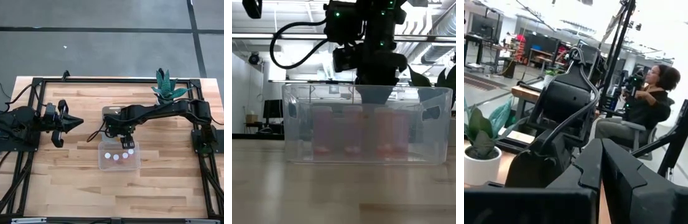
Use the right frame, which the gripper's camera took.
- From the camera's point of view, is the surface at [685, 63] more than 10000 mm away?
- No
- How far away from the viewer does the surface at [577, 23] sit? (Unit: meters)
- It's about 4.610 m away.
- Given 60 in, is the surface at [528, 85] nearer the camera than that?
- No
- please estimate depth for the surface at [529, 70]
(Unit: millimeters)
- It's about 5003 mm away.
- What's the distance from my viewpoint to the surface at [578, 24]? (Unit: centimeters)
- The camera is 461.4 cm from the surface at [578, 24].
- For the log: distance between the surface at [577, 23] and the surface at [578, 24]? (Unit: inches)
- Close to 0.8 in.
